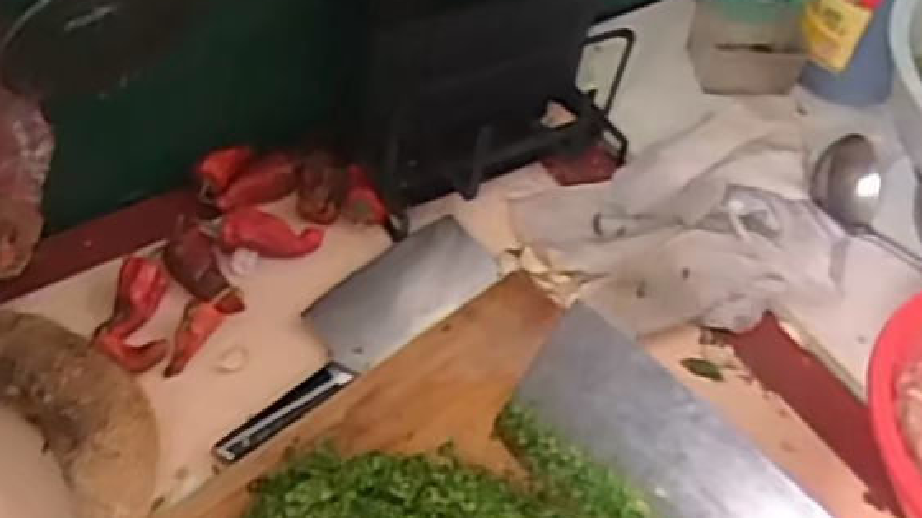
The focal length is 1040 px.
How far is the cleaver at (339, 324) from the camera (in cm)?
85.4
